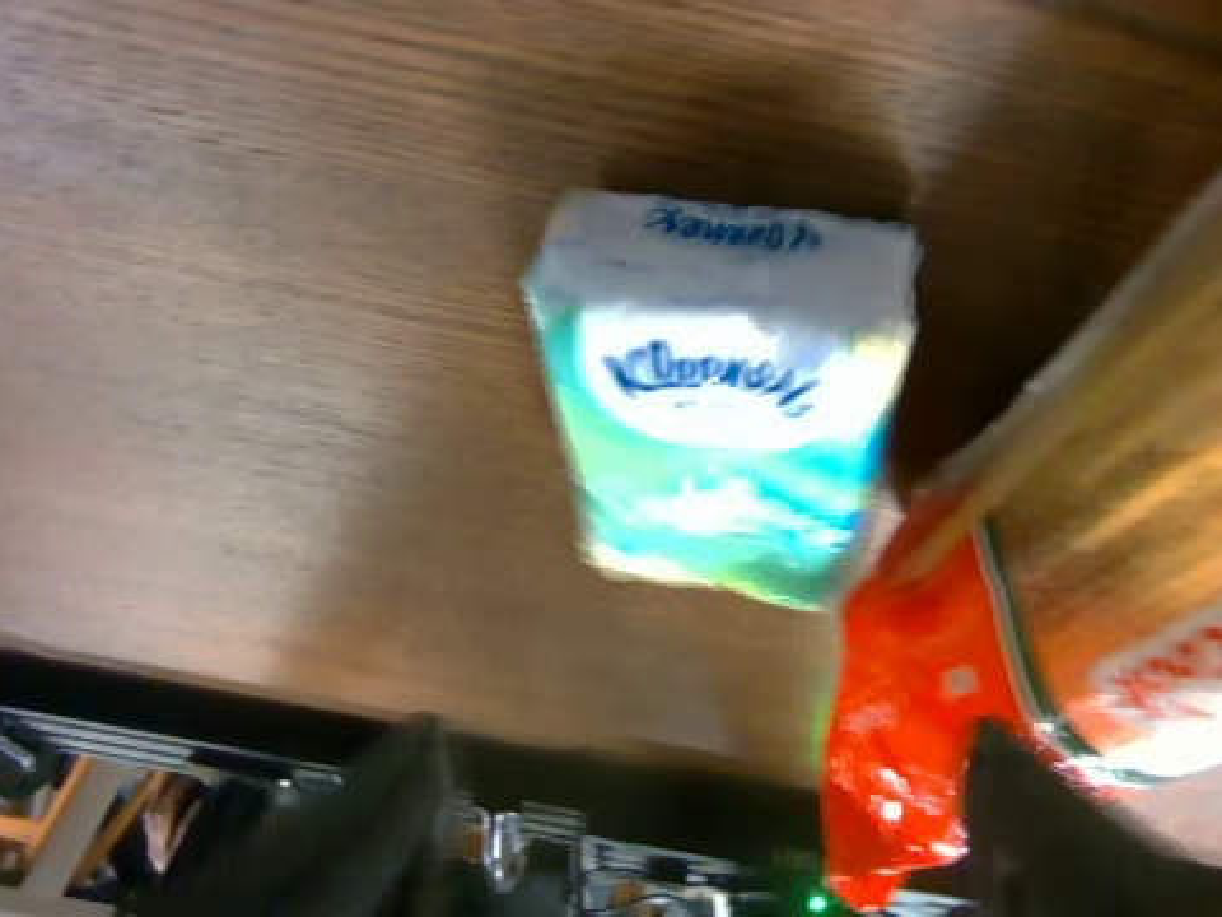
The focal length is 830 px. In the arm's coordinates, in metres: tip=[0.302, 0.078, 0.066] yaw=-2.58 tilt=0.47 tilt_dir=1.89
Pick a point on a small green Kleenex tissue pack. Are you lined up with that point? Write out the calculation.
Small green Kleenex tissue pack: at (721, 396)
Going straight down, the gripper lands at: (737, 448)
Offset right in the picture ≈ -0.003 m
Offset up in the picture ≈ 0.010 m
Picture right, in the arm's axes = (cos(yaw), sin(yaw)) = (cos(-2.58), sin(-2.58)) = (-0.846, -0.533)
Picture up, in the arm's axes = (-sin(yaw), cos(yaw)) = (0.533, -0.846)
Move = offset right × picture right + offset up × picture up = -0.003 × (-0.846, -0.533) + 0.010 × (0.533, -0.846) = (0.008, -0.007) m
Target = tip + move = (0.302, 0.078) + (0.008, -0.007) = (0.310, 0.071) m
Distance to move = √(0.008² + (-0.007)²) = 0.011 m
Lined up (within 0.02 m)? 0.011 < 0.02, so yes
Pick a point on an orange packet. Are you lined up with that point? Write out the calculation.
Orange packet: at (1215, 561)
Going straight down, the gripper lands at: (737, 448)
Offset right in the picture ≈ 0.057 m
Offset up in the picture ≈ 0.014 m (measured parallel to the ground, though from here the point appears below the landing spot)
Picture right, in the arm's axes = (cos(yaw), sin(yaw)) = (cos(-2.58), sin(-2.58)) = (-0.846, -0.533)
Picture up, in the arm's axes = (-sin(yaw), cos(yaw)) = (0.533, -0.846)
Move = offset right × picture right + offset up × picture up = 0.057 × (-0.846, -0.533) + 0.014 × (0.533, -0.846) = (-0.041, -0.042) m
Target = tip + move = (0.302, 0.078) + (-0.041, -0.042) = (0.261, 0.036) m
Distance to move = √((-0.041)² + (-0.042)²) = 0.059 m
Lined up (within 0.02 m)? 0.059 ≥ 0.02, so no
